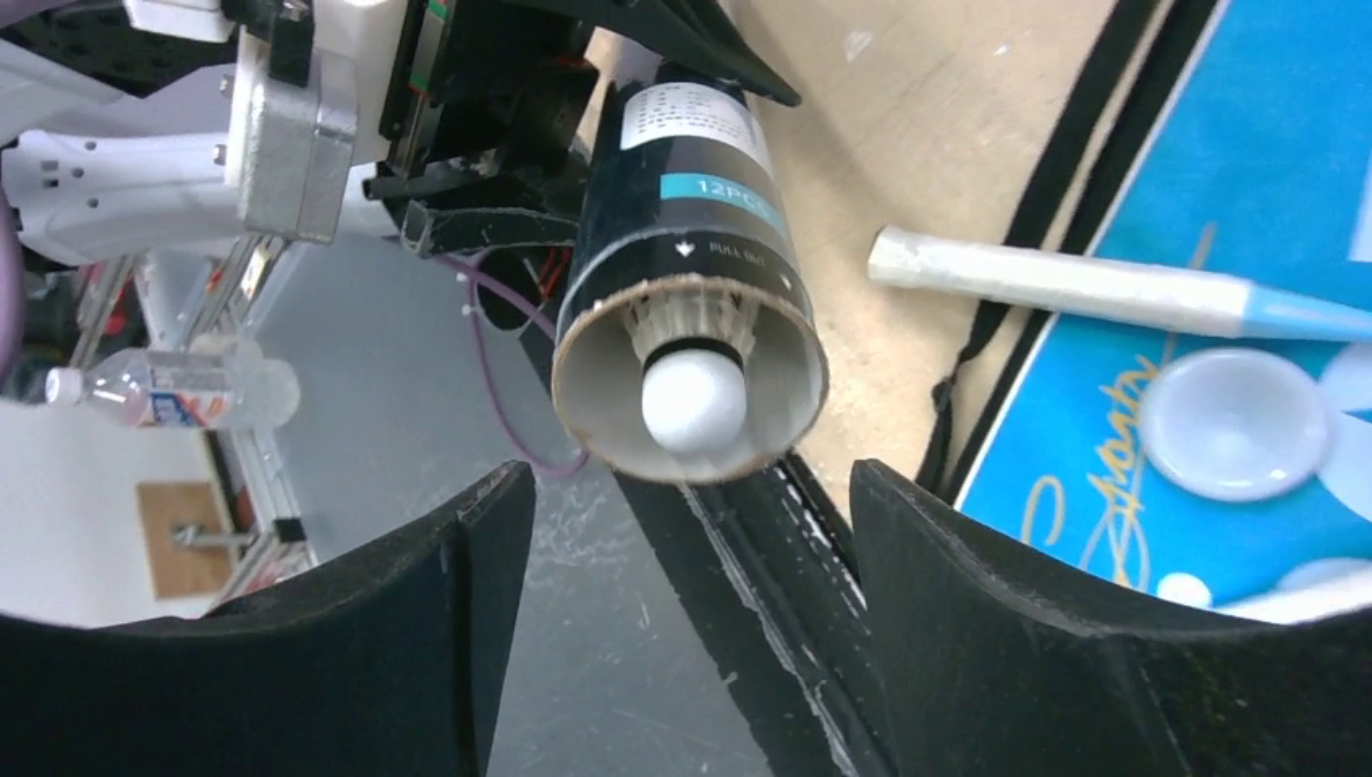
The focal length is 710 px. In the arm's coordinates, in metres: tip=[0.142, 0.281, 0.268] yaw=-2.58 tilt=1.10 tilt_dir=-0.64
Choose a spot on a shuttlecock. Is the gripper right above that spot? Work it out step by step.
Shuttlecock: at (694, 402)
Where the gripper would land: (773, 469)
Offset right in the image ≈ -0.001 m
Offset up in the image ≈ 0.015 m
Image right, in the arm's axes = (cos(yaw), sin(yaw)) = (cos(-2.58), sin(-2.58)) = (-0.846, -0.533)
Image up, in the arm's axes = (-sin(yaw), cos(yaw)) = (0.533, -0.846)
Move = offset right × image right + offset up × image up = -0.001 × (-0.846, -0.533) + 0.015 × (0.533, -0.846) = (0.009, -0.012) m
Target = tip + move = (0.142, 0.281) + (0.009, -0.012) = (0.151, 0.269) m
Distance to move = √(0.009² + (-0.012)²) = 0.015 m
Lined up (within 0.02 m)? 0.015 < 0.02, so yes
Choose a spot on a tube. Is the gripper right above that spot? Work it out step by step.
Tube: at (688, 243)
Where the gripper would land: (773, 469)
Offset right in the image ≈ -0.004 m
Offset up in the image ≈ 0.051 m
Image right, in the arm's axes = (cos(yaw), sin(yaw)) = (cos(-2.58), sin(-2.58)) = (-0.846, -0.533)
Image up, in the arm's axes = (-sin(yaw), cos(yaw)) = (0.533, -0.846)
Move = offset right × image right + offset up × image up = -0.004 × (-0.846, -0.533) + 0.051 × (0.533, -0.846) = (0.031, -0.041) m
Target = tip + move = (0.142, 0.281) + (0.031, -0.041) = (0.173, 0.240) m
Distance to move = √(0.031² + (-0.041)²) = 0.051 m
Lined up (within 0.02 m)? 0.051 ≥ 0.02, so no
